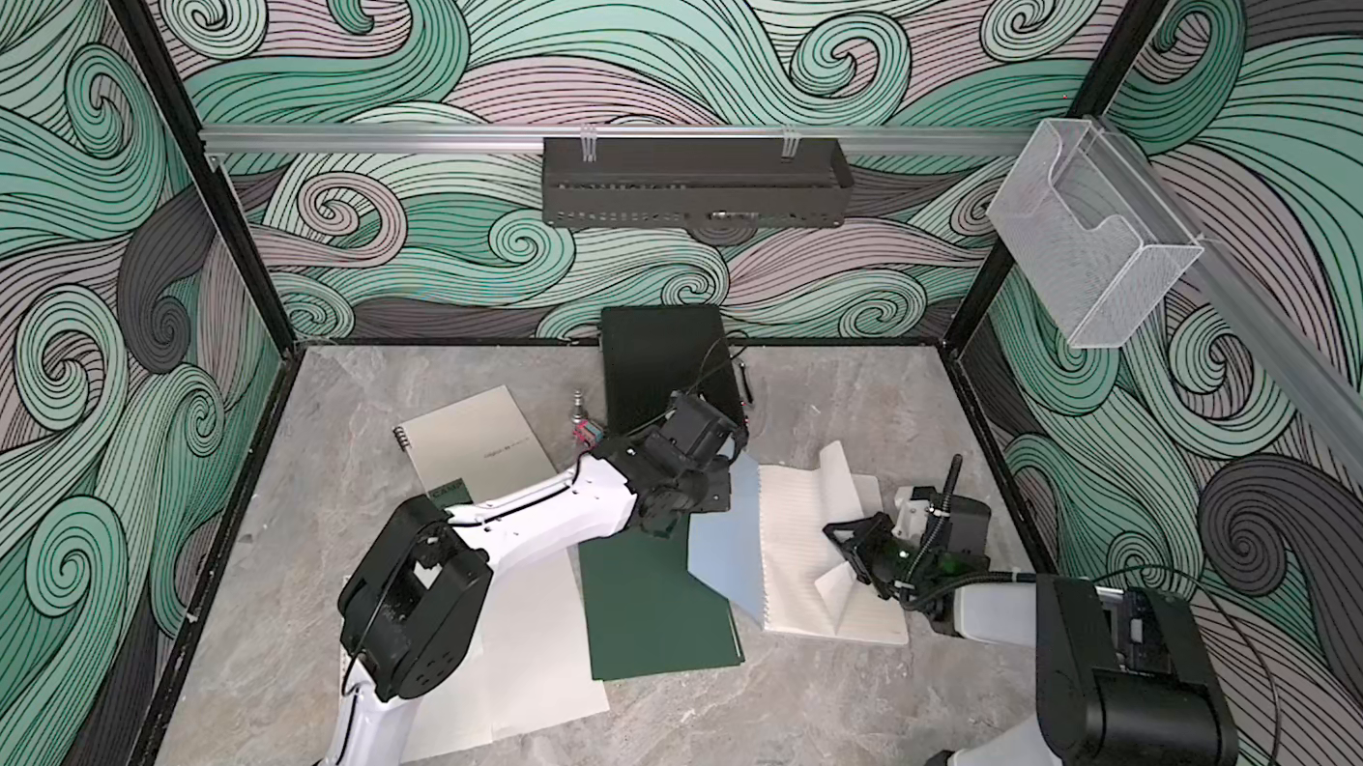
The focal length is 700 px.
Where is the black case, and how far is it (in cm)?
(652, 353), 116.6 cm
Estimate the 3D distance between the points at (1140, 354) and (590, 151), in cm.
74.3
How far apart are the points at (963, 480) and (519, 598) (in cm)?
67.9
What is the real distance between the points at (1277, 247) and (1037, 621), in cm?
50.5
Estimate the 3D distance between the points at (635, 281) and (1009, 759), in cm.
83.5
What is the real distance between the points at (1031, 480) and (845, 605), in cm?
42.6
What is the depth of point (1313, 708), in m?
0.66
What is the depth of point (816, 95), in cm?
94.9
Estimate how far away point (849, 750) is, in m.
0.81
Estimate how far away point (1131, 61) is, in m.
0.87
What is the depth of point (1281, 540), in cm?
69.3
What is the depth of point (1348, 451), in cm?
60.0
